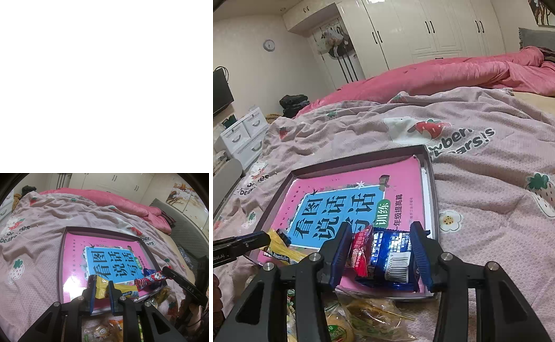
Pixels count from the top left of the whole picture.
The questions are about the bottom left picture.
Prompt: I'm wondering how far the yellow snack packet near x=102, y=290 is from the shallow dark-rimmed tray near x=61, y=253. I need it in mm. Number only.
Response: 117

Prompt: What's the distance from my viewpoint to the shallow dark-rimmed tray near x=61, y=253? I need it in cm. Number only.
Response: 16

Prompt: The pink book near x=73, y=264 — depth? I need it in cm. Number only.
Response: 17

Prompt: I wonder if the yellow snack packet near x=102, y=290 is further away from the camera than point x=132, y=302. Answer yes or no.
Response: yes

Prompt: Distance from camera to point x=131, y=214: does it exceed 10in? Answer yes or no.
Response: yes

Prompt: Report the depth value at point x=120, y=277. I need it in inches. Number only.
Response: 8

